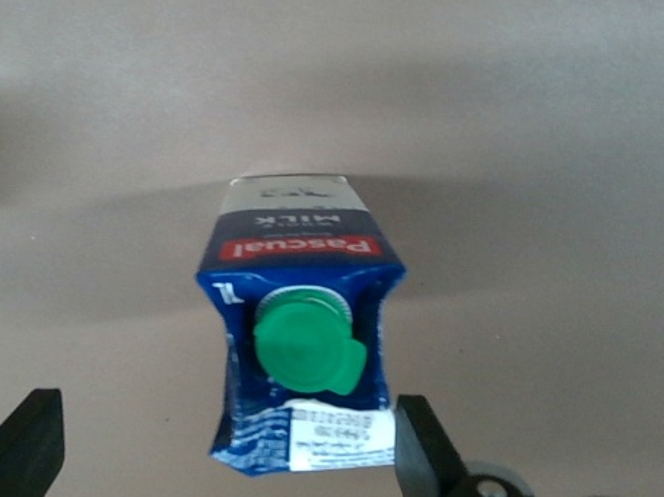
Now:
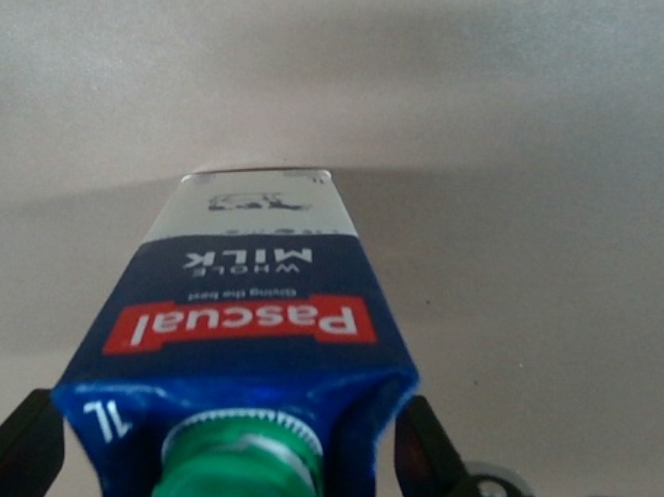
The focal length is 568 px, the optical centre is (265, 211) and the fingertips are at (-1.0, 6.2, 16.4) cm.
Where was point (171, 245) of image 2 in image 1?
[243, 214]
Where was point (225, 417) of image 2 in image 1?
[295, 289]
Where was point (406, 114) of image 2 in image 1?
[405, 135]
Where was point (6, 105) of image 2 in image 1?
[98, 123]
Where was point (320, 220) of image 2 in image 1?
[342, 202]
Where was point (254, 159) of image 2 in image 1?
[287, 167]
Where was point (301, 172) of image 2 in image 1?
[324, 177]
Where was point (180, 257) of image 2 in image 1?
[251, 219]
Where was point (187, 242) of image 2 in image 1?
[254, 212]
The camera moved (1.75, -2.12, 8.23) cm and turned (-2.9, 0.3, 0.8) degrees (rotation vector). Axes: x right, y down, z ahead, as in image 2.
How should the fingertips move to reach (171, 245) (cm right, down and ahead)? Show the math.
Match in image 1: (243, 214)
Lens distortion: small
Corrected for the turn = (243, 214) rotated by (2.9, -0.3, -0.8) degrees = (240, 186)
Shift in x = 240 − 171 = 69 px
Pixels from centre = 240 − 265 = -25 px
Depth = (focal length × move right − pixels from centre × move ahead) ÷ shift = (568 × 1.75 − (-25) × 8.23) ÷ 69 = (994 − (-205.75)) ÷ 69 = 1199.75 ÷ 69 = 17.4 cm
Right of the camera = (x − centre x) × depth ÷ focal length = (171 − 265) × 17.4 ÷ 568 = -2.9 cm
Down from the camera = (y − centre y) × depth ÷ focal length = (245 − 211) × 17.4 ÷ 568 = 1.0 cm
From the fingertips = (right, down, depth) − fingertips = (-2.9, 1.0, 17.4) − (-1.0, 6.2, 16.4) = (-1.9, -5.2, 1.0) cm
Between the fingers? no
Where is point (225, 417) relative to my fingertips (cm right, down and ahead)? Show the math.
Match in image 1: (295, 289)
Lens distortion: small
Corrected for the turn = (295, 289) rotated by (2.9, -0.3, -0.8) degrees = (293, 259)
Shift in y = 259 − 417 = -158 px
Pixels from centre = 259 − 211 = 48 px
Depth = (focal length × move down − pixels from centre × move ahead) ÷ shift = (568 × (-2.12) − 48 × 8.23) ÷ (-158) = (-1204.16 − 395.04) ÷ (-158) = -1599.2 ÷ (-158) = 10.1 cm
Right of the camera = (x − centre x) × depth ÷ focal length = (225 − 265) × 10.1 ÷ 568 = -0.7 cm
Down from the camera = (y − centre y) × depth ÷ focal length = (417 − 211) × 10.1 ÷ 568 = 3.7 cm
From the fingertips = (right, down, depth) − fingertips = (-0.7, 3.7, 10.1) − (-1.0, 6.2, 16.4) = (0.3, -2.5, -6.3) cm
Between the fingers? no
